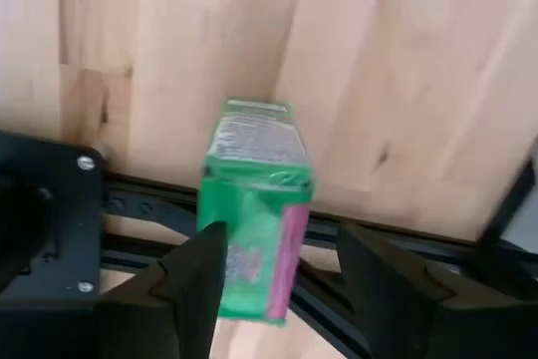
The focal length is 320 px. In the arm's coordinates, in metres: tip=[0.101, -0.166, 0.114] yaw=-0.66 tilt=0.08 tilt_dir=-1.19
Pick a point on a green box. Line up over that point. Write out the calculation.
Green box: pixel (252, 194)
Going straight down, the gripper lands at: (282, 229)
Gap right in the image ~ -0.010 m
Gap up in the image ~ 0.013 m
Image right, in the arm's axes = (cos(yaw), sin(yaw)) = (cos(-0.66), sin(-0.66)) = (0.790, -0.613)
Image up, in the arm's axes = (-sin(yaw), cos(yaw)) = (0.613, 0.790)
Move = gap right * image right + gap up * image up = -0.010 * (0.790, -0.613) + 0.013 * (0.613, 0.790) = (0.000, 0.016) m
New position = tip + move = (0.101, -0.166) + (0.000, 0.016) = (0.101, -0.150) m
Distance to move = sqrt(0.000**2 + 0.016**2) = 0.016 m
Already lined up (within 0.02 m)? 0.016 < 0.02, so yes
